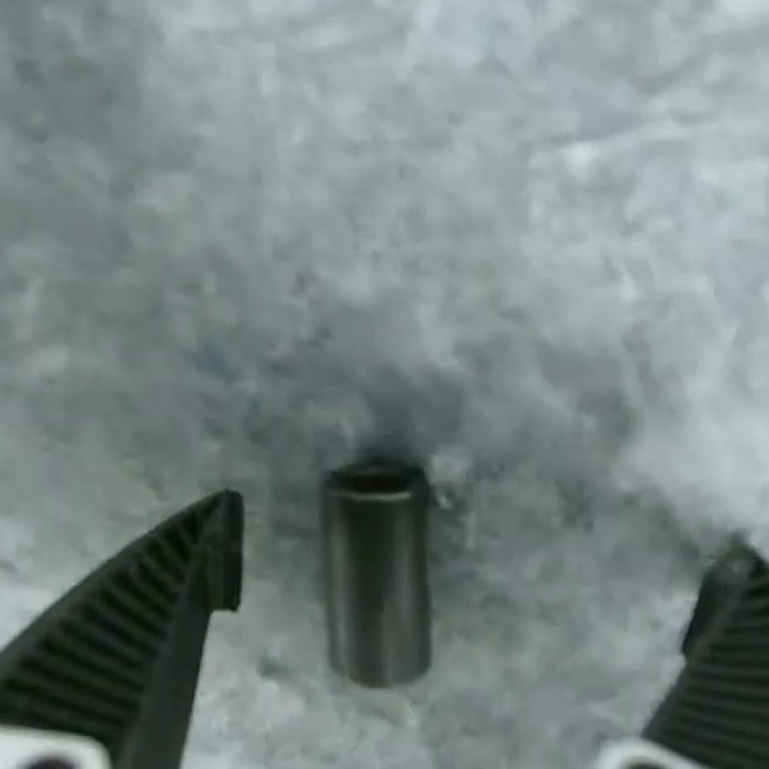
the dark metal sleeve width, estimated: 2 cm
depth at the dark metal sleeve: 13 cm
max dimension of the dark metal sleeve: 4 cm
